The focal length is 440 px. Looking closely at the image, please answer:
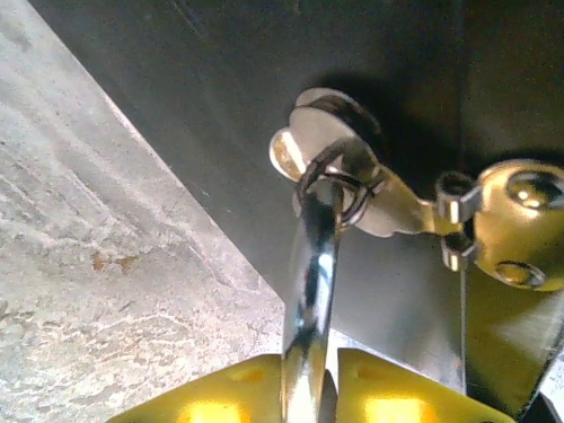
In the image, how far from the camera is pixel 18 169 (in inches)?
3.09

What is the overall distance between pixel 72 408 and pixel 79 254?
1.56 inches

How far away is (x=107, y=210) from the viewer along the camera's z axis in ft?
0.31

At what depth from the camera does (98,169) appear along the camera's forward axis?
9.1 cm

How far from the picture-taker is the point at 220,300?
13.7 centimetres

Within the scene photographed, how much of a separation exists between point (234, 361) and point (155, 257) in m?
0.06

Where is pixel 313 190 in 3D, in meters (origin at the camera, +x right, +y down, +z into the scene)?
(0.004, -0.003, 0.063)

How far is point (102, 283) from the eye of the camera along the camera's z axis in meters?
0.10

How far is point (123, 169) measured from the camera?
96mm

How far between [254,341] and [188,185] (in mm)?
76

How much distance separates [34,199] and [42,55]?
2.6 centimetres

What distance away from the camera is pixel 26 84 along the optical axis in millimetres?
75

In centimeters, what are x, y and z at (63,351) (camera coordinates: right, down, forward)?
(-4.8, 3.1, 9.8)

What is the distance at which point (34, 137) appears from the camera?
0.08 metres

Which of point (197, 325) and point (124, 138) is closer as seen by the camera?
point (124, 138)

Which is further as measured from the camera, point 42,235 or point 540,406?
point 540,406

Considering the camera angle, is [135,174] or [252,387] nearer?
[252,387]
